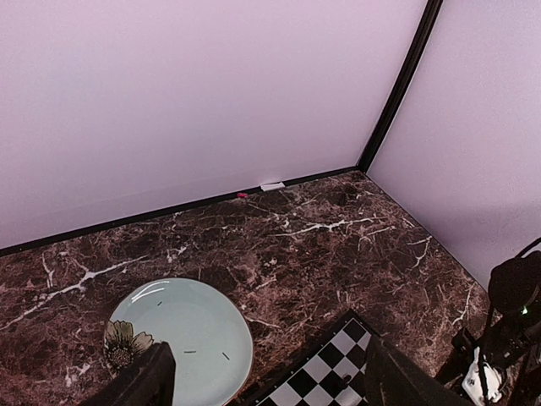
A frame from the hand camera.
Prompt: What is the depth separation between pixel <304, 332> and pixel <170, 226>, the farther of the two? Measure in mm.
Response: 97

Prompt: Where along the depth axis is pixel <29, 128>, counting from the camera? Measure in mm.
Response: 306

Prompt: Out of pixel <371, 386> and pixel <286, 161>, which one is the farther away?
Response: pixel <286, 161>

Prompt: Could you tell me how far apart pixel <457, 53> and pixel <304, 332> really are? Measure in mm.
Response: 752

Prompt: How far off is pixel <112, 210> from whoever took this picture? Measure in mm.
Response: 488

Prompt: Estimate the distance that separates pixel <286, 161> and pixel <170, 226>. Measure in mm.
Response: 320

